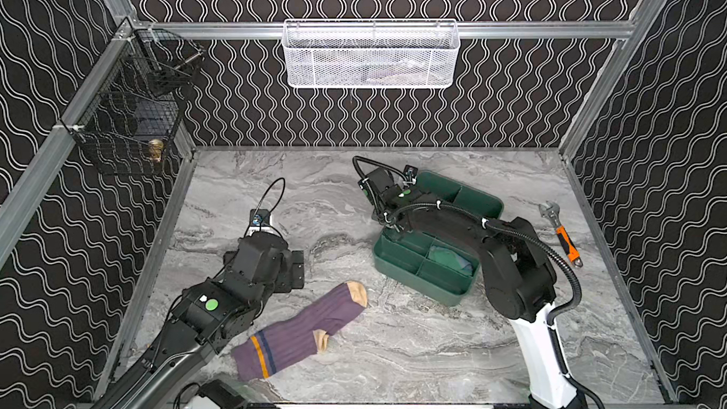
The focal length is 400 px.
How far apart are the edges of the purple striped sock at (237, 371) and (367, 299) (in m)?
0.31
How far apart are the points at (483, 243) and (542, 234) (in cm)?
55.1
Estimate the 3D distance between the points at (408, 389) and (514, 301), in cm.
36.9
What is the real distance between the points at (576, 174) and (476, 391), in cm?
76.3
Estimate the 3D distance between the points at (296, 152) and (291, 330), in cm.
55.7
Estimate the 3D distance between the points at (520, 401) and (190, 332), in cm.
66.1
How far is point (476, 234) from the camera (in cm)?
60.5
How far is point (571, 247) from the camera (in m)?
1.00
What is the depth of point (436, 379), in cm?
82.0
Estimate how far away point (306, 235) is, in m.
1.04
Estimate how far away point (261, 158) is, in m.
1.21
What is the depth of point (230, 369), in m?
0.83
